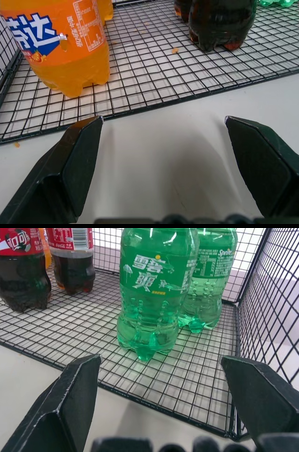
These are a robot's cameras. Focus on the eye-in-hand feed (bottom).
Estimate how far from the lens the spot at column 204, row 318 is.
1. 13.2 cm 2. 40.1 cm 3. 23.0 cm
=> 3. 23.0 cm
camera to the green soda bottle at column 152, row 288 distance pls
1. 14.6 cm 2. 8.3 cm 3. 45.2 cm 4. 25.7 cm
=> 1. 14.6 cm
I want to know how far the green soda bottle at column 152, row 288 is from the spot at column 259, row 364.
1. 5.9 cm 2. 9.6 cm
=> 2. 9.6 cm
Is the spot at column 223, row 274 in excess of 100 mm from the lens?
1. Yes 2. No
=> 1. Yes
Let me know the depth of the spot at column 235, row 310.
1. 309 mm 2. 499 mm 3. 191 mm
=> 1. 309 mm
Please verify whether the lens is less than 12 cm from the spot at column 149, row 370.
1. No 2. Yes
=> 1. No
